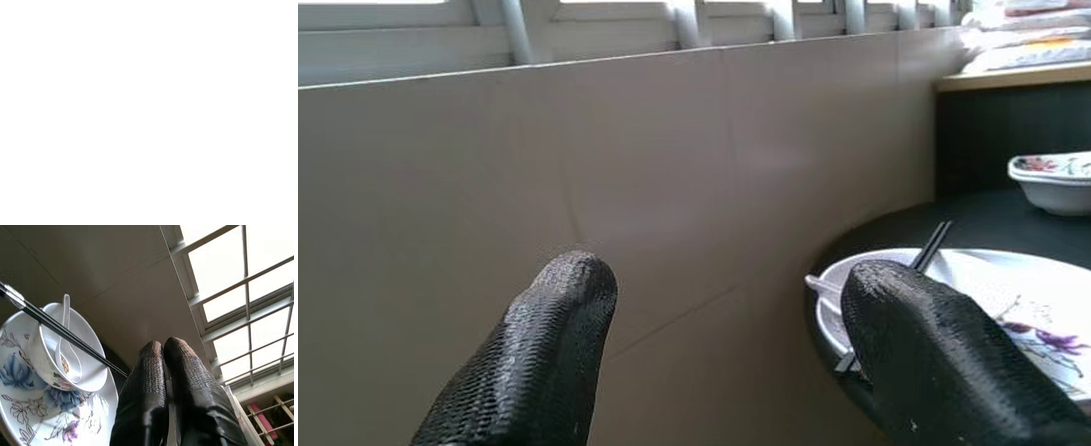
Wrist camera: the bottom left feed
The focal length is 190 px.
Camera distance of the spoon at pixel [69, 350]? 26.5 centimeters
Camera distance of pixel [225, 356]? 86.8 centimeters
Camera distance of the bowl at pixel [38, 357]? 18.2 centimeters
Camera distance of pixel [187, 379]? 6.3 centimeters
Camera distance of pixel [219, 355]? 86.0 centimeters
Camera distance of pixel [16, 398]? 17.7 centimeters
